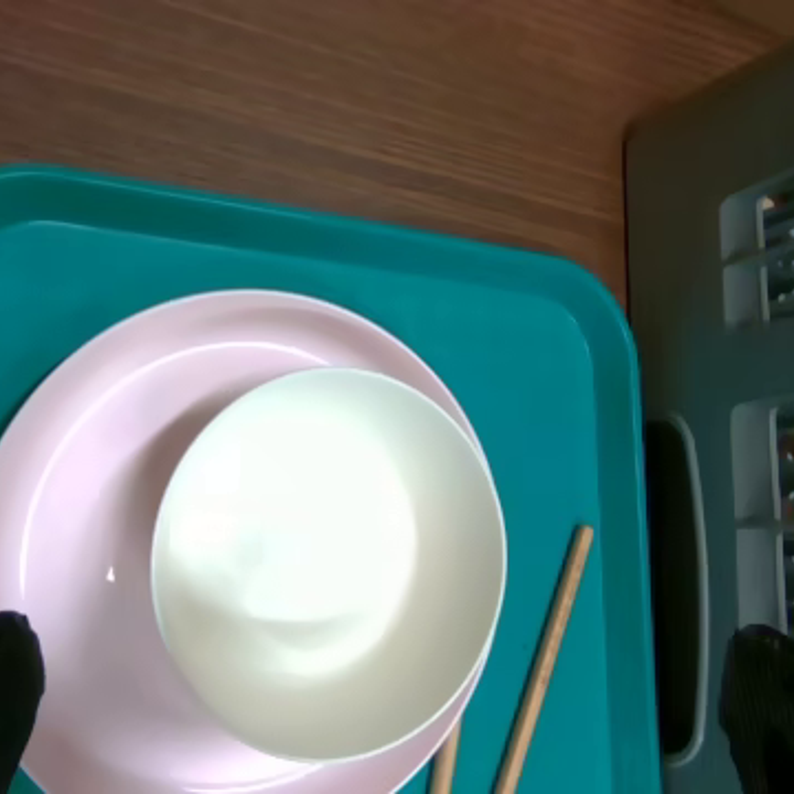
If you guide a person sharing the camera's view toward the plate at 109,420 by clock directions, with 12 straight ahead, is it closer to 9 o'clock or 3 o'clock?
9 o'clock
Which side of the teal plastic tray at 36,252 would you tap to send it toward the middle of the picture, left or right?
left
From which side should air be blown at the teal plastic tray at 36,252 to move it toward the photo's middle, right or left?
left
